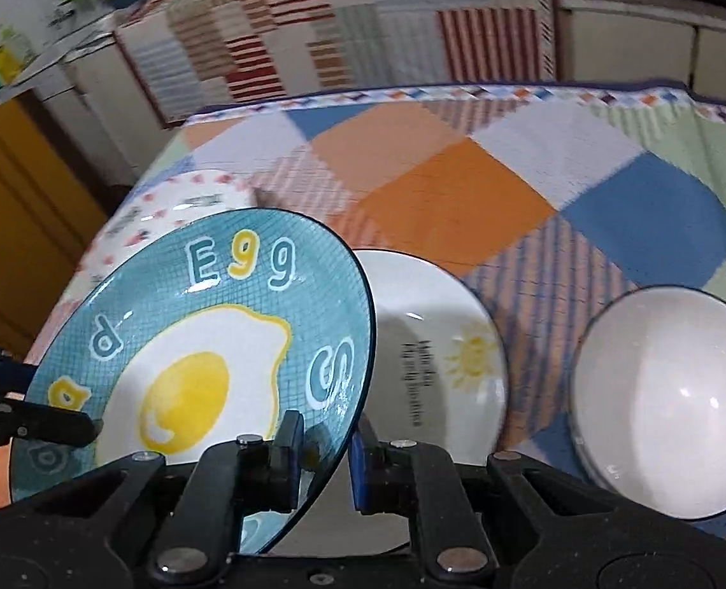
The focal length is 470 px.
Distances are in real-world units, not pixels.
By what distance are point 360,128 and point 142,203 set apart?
23.1 centimetres

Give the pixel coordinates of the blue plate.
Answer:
[199, 372]

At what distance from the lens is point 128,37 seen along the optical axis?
1.254m

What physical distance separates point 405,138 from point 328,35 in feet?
2.917

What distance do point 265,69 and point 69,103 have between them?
3.124 feet

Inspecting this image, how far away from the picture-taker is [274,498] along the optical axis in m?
0.092

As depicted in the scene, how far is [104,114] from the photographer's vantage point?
1.573 meters

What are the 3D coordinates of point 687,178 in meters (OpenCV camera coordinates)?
(0.262, -0.096, 0.311)

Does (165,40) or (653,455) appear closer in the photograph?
(653,455)

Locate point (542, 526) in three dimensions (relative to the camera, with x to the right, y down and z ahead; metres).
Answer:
(0.029, 0.035, 0.064)

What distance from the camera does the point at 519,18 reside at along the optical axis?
3.070 ft

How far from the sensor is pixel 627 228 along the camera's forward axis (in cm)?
30.1

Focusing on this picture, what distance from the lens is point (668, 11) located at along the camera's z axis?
2.535 feet

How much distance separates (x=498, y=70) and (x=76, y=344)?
1.160 m

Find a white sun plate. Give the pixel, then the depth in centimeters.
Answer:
(442,372), 25.5 centimeters

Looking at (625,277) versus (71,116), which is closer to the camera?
(625,277)

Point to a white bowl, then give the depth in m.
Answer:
(677,396), 0.212 m

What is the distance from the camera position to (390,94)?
482 mm

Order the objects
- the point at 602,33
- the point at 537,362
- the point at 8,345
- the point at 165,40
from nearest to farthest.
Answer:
1. the point at 537,362
2. the point at 8,345
3. the point at 602,33
4. the point at 165,40

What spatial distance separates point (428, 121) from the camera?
433 millimetres
